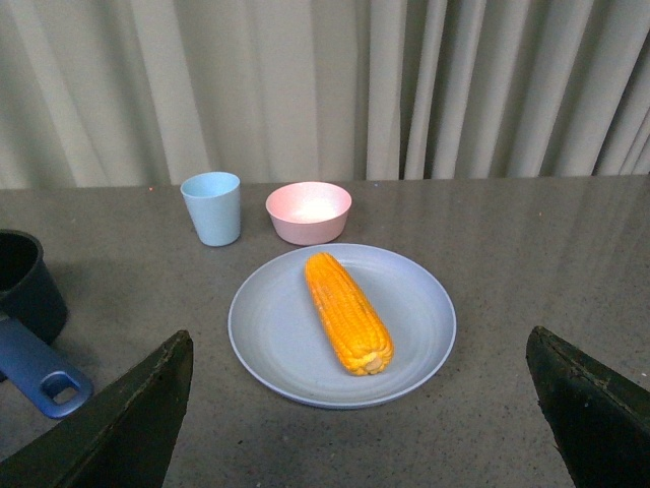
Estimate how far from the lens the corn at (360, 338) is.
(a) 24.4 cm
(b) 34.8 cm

b

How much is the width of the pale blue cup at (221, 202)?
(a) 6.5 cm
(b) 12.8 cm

a

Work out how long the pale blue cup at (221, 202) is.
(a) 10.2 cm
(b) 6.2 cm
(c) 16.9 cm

a

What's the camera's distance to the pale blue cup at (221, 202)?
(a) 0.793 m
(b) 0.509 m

b

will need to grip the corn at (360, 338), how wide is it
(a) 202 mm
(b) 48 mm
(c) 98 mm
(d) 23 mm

b

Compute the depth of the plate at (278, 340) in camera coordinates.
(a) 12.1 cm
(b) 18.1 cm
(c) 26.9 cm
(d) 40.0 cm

d

